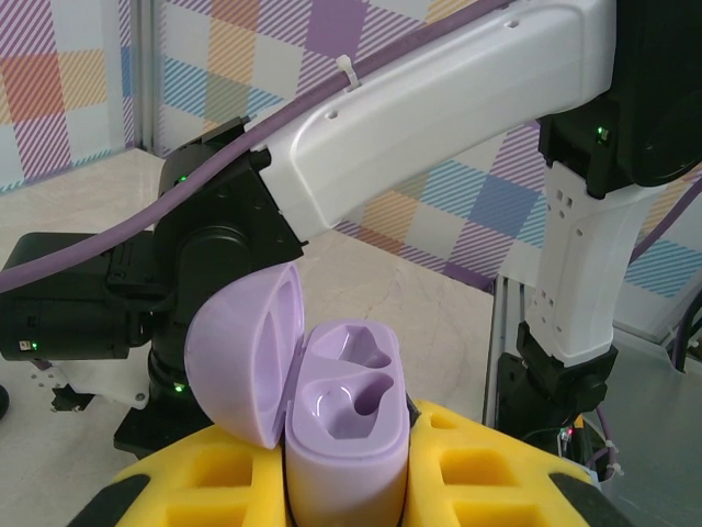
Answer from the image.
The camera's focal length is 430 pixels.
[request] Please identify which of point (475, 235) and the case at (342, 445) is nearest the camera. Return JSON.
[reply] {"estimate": "case at (342, 445)"}
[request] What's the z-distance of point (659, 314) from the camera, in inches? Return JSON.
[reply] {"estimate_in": 27.6}
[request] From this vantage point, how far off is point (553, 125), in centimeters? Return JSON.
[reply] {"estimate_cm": 28.4}
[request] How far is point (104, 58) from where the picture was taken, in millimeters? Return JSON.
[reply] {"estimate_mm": 719}
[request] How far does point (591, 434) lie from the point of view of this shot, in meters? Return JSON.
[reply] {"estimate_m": 0.514}
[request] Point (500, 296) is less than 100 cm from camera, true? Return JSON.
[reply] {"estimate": true}
